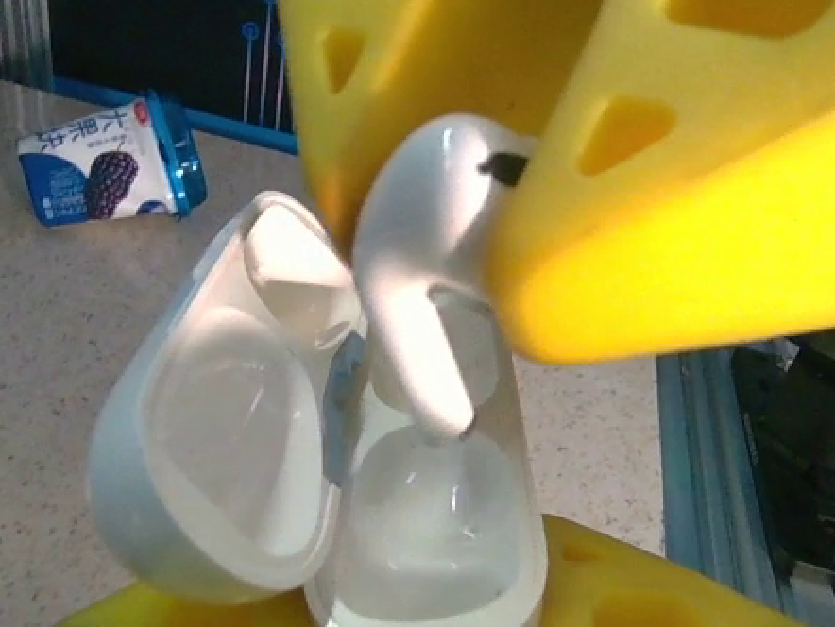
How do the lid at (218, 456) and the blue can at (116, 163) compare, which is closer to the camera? the lid
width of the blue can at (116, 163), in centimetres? 7.4 centimetres
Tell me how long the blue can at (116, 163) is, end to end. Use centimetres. 11.5 centimetres
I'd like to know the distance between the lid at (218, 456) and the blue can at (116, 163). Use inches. 19.8 inches
